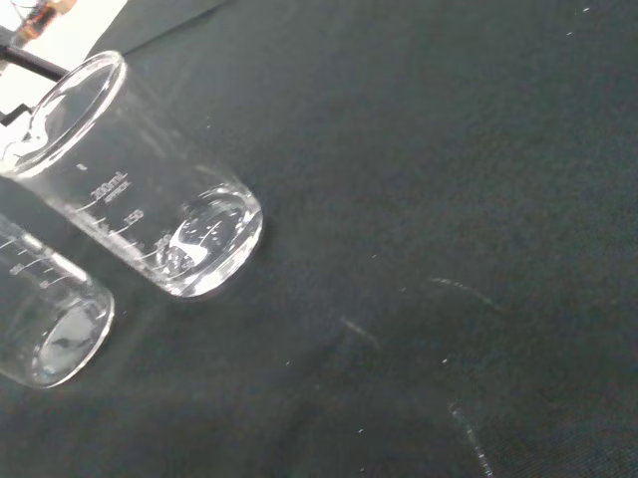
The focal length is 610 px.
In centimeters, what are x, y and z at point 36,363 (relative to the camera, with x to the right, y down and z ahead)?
(-13.9, 6.1, 29.9)

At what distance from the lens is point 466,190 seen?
0.233 m

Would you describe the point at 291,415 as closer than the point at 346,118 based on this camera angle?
Yes

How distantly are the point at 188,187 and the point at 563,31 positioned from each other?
0.172m

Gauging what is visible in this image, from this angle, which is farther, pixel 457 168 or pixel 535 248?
pixel 457 168

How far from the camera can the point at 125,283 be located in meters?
0.333

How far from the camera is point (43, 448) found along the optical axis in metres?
0.280

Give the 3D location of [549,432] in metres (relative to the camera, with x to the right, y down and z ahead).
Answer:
(0.060, 0.051, 0.161)

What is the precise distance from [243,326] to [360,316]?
5.8 centimetres

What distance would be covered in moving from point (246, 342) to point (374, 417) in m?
0.074

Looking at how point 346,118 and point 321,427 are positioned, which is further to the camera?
point 346,118

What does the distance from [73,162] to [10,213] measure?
12.40 inches

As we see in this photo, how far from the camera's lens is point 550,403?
0.165m

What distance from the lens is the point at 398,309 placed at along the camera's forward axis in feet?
0.705

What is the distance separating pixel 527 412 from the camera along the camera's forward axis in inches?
6.59

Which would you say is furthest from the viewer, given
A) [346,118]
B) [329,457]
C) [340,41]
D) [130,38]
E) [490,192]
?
[130,38]

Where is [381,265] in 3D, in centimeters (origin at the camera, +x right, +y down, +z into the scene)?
(2.3, 1.0, 23.3)

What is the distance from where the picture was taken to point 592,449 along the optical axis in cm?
15.3

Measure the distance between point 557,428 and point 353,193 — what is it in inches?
5.46

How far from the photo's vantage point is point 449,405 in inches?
7.13

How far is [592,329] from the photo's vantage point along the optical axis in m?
0.172

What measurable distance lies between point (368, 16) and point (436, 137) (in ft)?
0.463

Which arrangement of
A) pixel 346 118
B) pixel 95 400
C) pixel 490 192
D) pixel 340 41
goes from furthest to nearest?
1. pixel 340 41
2. pixel 346 118
3. pixel 95 400
4. pixel 490 192
